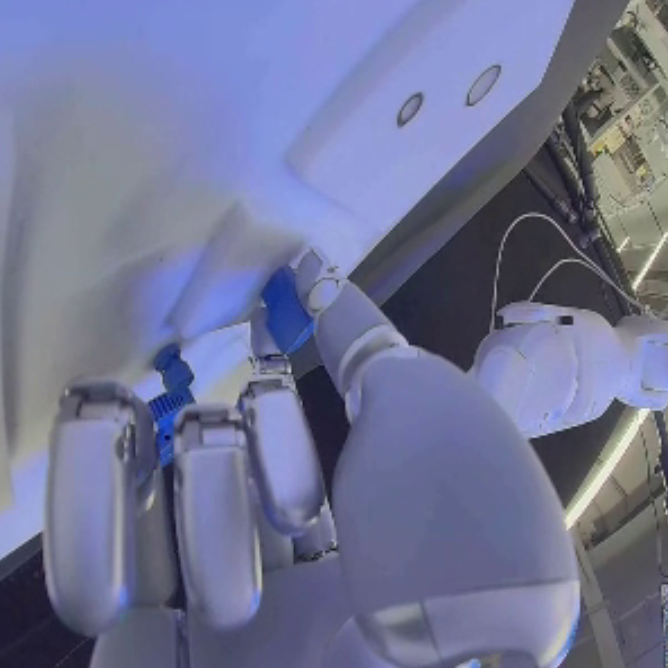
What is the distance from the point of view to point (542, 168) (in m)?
0.567

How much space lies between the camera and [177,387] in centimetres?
12.1

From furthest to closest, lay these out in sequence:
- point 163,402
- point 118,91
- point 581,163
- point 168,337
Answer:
1. point 581,163
2. point 163,402
3. point 168,337
4. point 118,91

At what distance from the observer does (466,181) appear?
284 millimetres

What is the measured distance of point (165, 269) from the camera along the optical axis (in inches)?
3.42

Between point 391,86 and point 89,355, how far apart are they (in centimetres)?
11.8

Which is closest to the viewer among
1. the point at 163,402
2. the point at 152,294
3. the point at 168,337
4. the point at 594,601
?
the point at 152,294

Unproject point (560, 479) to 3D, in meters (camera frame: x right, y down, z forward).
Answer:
(0.953, 0.464, 0.992)

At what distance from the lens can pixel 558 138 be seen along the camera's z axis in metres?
0.555

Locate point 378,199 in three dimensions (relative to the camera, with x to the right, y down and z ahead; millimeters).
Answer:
(23, -58, 159)

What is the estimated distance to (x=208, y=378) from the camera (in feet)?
0.644

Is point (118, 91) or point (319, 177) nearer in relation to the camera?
point (118, 91)

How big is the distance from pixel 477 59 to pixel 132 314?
147 millimetres

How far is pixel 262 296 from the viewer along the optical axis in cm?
13.9

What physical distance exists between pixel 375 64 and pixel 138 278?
8.5 cm

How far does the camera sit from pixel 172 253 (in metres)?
0.084

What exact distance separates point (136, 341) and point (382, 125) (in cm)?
10.9

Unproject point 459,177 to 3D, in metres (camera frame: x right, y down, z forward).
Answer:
(0.112, -0.117, 0.253)

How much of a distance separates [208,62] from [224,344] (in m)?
0.139

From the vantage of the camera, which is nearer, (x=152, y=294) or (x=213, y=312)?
(x=152, y=294)

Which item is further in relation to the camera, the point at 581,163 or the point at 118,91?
the point at 581,163

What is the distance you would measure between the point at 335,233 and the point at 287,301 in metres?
0.048

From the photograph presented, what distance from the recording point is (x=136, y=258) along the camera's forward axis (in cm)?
7.3
